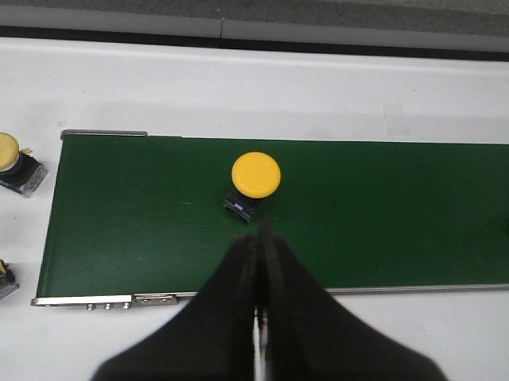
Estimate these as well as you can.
need width of the yellow button @ (255, 171)
Report lengths in centimeters. 3.8 cm.
Estimate depth: the yellow button @ (255, 171). Report lengths in centimeters. 30.7 cm.
